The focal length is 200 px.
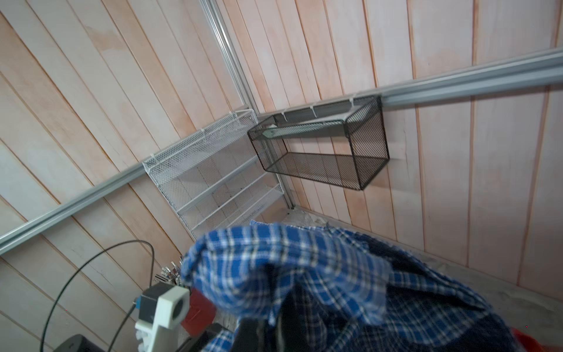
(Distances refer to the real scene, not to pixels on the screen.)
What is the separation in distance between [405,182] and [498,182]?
0.140 m

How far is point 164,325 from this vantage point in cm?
21.2

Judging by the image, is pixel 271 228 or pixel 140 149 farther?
pixel 140 149

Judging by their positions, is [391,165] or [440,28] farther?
[391,165]

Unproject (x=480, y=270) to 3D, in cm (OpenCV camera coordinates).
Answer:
(44.9, 19.4, 41.6)

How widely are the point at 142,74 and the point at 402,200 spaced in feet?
2.454

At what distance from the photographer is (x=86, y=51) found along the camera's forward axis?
19.03 inches

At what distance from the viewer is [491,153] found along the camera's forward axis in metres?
0.320

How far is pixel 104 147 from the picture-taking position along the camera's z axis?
0.524 m

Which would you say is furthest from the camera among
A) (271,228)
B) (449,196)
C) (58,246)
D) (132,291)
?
(132,291)

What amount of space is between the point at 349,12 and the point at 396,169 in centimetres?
32.2

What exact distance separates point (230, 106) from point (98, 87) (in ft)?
1.155

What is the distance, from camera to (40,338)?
491 millimetres

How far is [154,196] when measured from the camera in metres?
0.592

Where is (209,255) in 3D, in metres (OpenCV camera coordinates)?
(-0.021, 0.028, 0.071)

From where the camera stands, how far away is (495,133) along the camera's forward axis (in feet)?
1.003

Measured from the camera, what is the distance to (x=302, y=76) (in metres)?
0.512

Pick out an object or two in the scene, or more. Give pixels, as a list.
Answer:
- black mesh basket [317,146]
- cloth [304,274]
